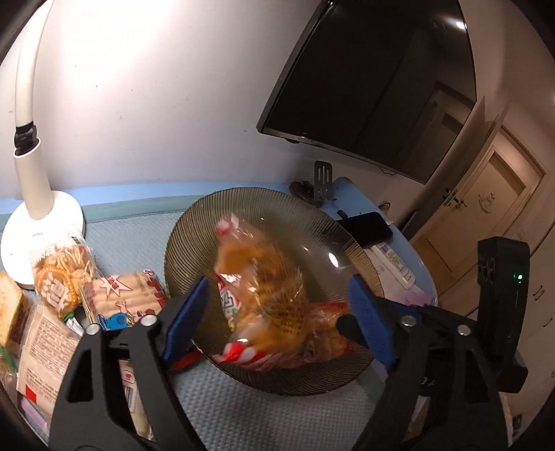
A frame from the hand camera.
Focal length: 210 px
* **sensor-to-pixel [137, 317] distance:** 12 cm
* **distant one of pixel [446, 259], pixel [202, 124]:** pixel [446, 259]
* **pixel [292, 136] to pixel [409, 137] straight line:** 37 cm
* **lens-to-pixel [376, 216] distance:** 44 cm
* **farthest of pixel [365, 275] and pixel [409, 137]:** pixel [409, 137]
* **pixel [376, 216] ↔ pixel [446, 259] distance:** 306 cm
* **depth at pixel [292, 136]:** 28 cm
